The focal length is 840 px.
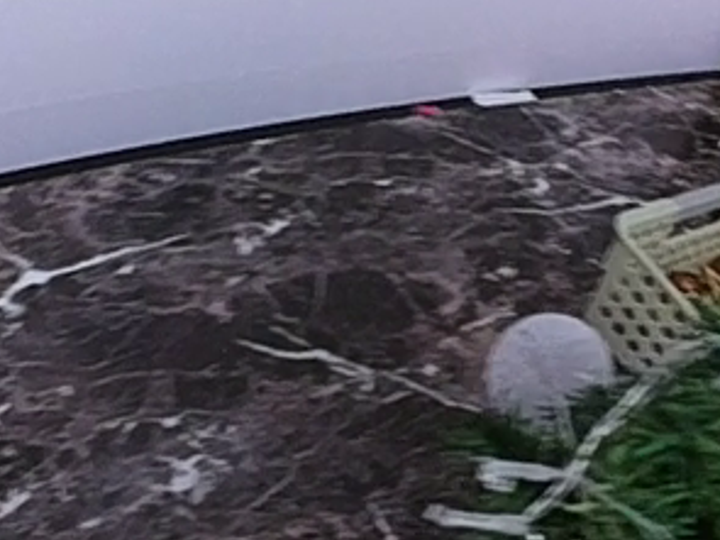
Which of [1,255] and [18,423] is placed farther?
[1,255]

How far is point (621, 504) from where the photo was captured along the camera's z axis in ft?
0.67

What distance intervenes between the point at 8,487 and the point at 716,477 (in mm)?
334

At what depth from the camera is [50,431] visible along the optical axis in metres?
0.41

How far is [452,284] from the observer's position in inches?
21.56

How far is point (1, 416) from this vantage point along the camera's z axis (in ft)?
1.35

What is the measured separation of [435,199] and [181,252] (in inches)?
7.53

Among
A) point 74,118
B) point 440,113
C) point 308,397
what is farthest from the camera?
point 440,113

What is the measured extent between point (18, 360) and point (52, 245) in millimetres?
90

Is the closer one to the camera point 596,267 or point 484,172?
point 596,267

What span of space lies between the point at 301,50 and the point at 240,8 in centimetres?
6.7

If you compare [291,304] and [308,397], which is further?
[291,304]

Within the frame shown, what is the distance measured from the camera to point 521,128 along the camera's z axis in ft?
2.26

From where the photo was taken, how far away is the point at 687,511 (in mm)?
200

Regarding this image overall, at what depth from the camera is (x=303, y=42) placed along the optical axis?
610mm

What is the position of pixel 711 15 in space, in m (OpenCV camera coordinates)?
(0.381, -0.277, 0.828)

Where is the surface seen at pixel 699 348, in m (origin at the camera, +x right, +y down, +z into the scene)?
(0.087, 0.020, 0.202)

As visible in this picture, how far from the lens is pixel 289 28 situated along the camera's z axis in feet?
1.95

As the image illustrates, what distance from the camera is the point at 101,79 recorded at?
54.6 centimetres

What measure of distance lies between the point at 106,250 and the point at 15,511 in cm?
18.3

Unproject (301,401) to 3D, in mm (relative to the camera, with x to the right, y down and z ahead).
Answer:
(-33, 73, 461)

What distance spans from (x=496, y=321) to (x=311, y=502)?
182mm

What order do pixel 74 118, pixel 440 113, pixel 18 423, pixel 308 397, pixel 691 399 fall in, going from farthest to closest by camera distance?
pixel 440 113 > pixel 74 118 > pixel 308 397 > pixel 18 423 > pixel 691 399
